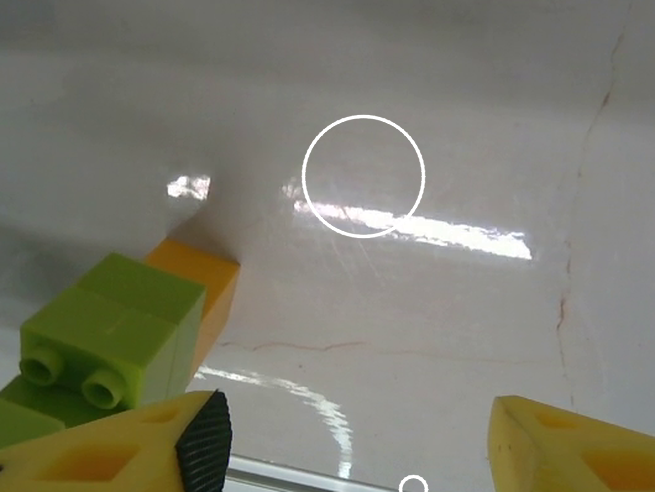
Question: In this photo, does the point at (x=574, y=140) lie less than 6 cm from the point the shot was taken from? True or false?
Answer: false

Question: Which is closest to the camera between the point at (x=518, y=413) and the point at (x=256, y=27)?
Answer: the point at (x=518, y=413)

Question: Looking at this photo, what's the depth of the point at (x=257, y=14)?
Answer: 14.7 cm

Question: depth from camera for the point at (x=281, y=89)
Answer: 15.7 cm

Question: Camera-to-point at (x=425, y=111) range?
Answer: 15.1 cm

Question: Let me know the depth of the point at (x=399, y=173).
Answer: 16.2 cm

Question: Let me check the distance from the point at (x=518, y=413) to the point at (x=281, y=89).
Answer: 12.0 cm

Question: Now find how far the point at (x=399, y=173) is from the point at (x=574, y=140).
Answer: 5.5 cm

